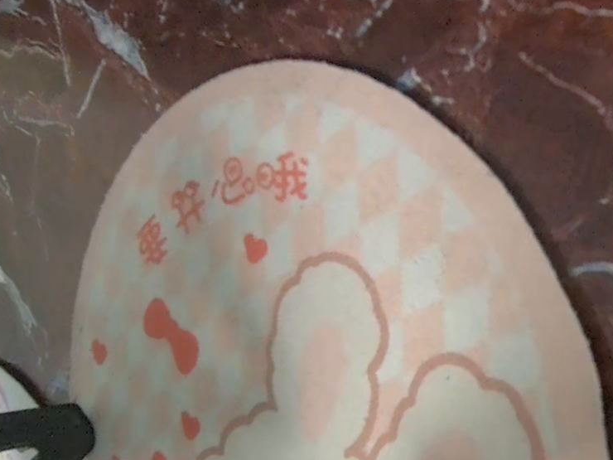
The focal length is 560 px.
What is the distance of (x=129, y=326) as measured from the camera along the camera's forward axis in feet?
0.607

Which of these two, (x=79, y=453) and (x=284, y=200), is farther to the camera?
(x=79, y=453)

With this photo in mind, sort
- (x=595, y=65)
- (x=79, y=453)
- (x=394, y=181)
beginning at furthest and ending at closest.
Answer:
(x=79, y=453), (x=394, y=181), (x=595, y=65)

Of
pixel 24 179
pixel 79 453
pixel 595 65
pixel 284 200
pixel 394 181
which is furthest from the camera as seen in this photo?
pixel 24 179

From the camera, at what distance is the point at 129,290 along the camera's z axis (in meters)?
0.182

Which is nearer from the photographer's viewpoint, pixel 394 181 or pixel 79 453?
pixel 394 181

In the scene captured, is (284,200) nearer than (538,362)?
No

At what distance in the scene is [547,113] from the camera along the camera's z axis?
3.74 inches

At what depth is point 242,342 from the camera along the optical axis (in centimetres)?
14.9

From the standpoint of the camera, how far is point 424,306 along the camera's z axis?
11.0 centimetres

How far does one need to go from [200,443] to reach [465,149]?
106mm

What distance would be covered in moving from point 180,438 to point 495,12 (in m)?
0.132

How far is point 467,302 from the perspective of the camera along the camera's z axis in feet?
0.338

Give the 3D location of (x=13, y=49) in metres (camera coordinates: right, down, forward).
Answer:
(-0.098, -0.057, 0.242)

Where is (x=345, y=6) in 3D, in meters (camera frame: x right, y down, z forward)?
(0.010, -0.045, 0.130)

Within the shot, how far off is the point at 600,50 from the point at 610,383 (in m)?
0.053

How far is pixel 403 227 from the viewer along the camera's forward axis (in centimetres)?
11.5

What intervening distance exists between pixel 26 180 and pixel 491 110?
0.184 meters

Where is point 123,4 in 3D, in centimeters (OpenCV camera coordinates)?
(-4.9, -5.9, 19.1)

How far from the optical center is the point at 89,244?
20.7 cm

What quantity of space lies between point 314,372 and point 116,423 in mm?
87

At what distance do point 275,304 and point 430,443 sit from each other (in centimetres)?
5.1

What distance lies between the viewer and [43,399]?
22.6cm
